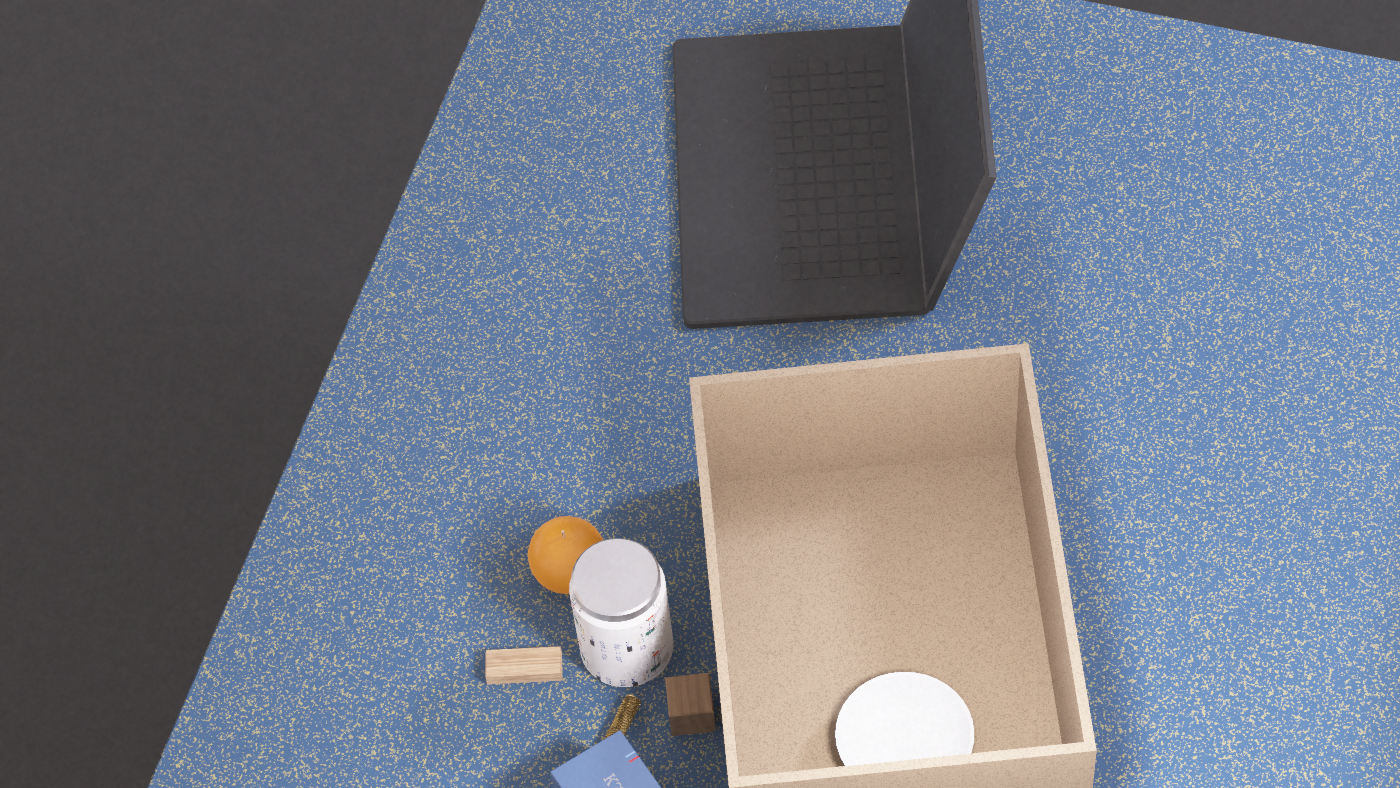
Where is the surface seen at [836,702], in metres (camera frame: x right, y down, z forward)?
(0.120, 0.272, 2.839)

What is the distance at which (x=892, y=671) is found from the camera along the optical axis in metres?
2.85

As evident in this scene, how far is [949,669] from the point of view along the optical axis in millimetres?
2850

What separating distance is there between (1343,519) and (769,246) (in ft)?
1.98

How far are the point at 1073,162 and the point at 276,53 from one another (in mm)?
1524

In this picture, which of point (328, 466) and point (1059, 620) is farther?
point (328, 466)

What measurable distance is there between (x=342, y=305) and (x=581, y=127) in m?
0.97

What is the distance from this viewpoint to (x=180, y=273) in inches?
162.99

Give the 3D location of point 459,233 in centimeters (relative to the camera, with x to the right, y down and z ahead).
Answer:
(-23.5, -15.7, 314.3)

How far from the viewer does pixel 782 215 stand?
122.68 inches

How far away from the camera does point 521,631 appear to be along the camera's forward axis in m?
2.90

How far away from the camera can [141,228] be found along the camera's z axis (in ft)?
13.72

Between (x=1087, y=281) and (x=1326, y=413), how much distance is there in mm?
262

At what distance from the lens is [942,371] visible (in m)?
2.84

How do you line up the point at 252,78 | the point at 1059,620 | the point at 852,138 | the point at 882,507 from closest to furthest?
the point at 1059,620 < the point at 882,507 < the point at 852,138 < the point at 252,78

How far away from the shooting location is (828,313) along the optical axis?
3.05 meters

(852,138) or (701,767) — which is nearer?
(701,767)

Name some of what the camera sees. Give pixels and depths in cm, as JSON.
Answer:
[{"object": "laptop", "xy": [830, 167], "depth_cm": 314.5}, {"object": "block", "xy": [524, 665], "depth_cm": 286.3}]
